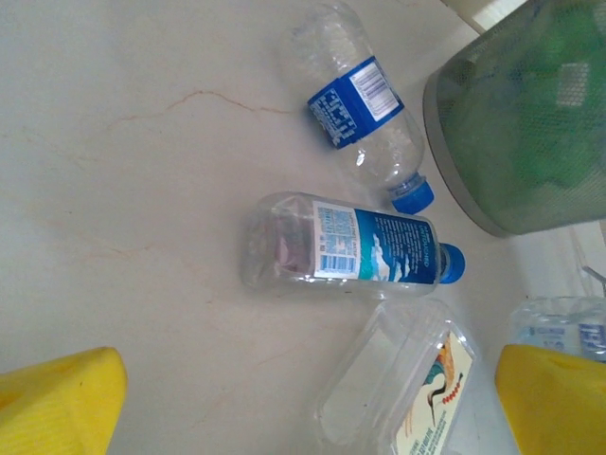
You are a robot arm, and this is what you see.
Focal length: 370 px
**With y growing downward, would a filter keeping objects whose y is greater than the y of the colourful label located at (x=361, y=244) keep the labelled bottle located at (x=333, y=70)?
A) no B) yes**
A)

**In OpenGL-style texture coordinates with v = 0 at the bottom of the image, which has the greater v, the labelled bottle located at (x=333, y=70) or the colourful label located at (x=361, y=244)?
A) the labelled bottle B) the colourful label**
A)

